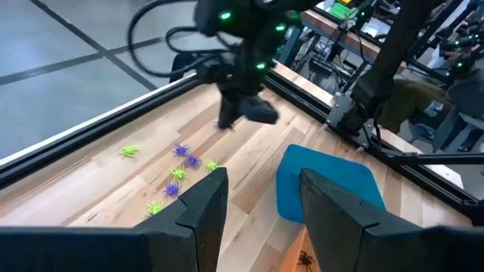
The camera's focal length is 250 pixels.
- vertical gripper-frame offset to the small black spider decoration at x=306, y=261? Measure in m. Reply in plain English.
- Move 0.259 m down.
- Still short of the small black spider decoration at x=306, y=261 after the jaws advance 0.1 m straight ahead? Answer yes or no.
- Yes.
- What side-to-side motion aligns the claw with the small black spider decoration at x=306, y=261? Measure in m. Reply in plain English.
- 0.089 m right, roughly.
